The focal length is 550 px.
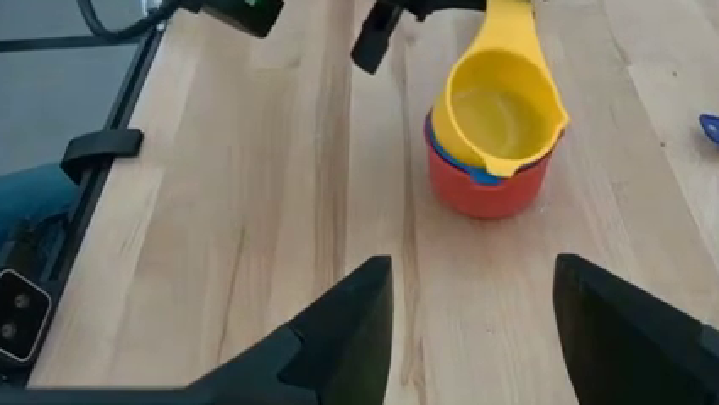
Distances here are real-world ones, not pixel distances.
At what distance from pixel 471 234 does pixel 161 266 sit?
0.676ft

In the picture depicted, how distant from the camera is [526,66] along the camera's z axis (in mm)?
329

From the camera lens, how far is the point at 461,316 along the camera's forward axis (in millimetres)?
326

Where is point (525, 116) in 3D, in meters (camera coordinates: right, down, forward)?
(0.109, -0.057, 0.348)

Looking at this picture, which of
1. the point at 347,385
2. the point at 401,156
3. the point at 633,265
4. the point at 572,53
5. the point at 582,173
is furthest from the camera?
the point at 572,53

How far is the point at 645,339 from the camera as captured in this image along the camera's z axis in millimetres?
67

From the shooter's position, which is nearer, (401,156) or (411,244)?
(411,244)

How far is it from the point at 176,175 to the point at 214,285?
106mm

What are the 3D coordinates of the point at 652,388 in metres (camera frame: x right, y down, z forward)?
(0.037, 0.024, 0.066)

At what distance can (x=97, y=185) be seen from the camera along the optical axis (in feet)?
1.412

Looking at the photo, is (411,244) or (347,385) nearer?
(347,385)

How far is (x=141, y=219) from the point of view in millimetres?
404

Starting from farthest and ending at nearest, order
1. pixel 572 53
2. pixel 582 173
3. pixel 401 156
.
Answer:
pixel 572 53, pixel 401 156, pixel 582 173

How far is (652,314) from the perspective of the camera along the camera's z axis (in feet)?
0.243

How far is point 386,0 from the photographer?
30.4 cm

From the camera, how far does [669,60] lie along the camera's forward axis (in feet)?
1.423

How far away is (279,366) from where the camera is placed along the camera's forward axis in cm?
6.5

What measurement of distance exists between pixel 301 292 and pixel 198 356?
69mm

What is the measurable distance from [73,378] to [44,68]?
187.1cm

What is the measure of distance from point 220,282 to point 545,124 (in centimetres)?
23.1

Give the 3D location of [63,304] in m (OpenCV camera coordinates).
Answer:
(-0.187, 0.064, 0.370)

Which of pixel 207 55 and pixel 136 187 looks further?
pixel 207 55

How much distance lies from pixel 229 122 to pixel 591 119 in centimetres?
28.8
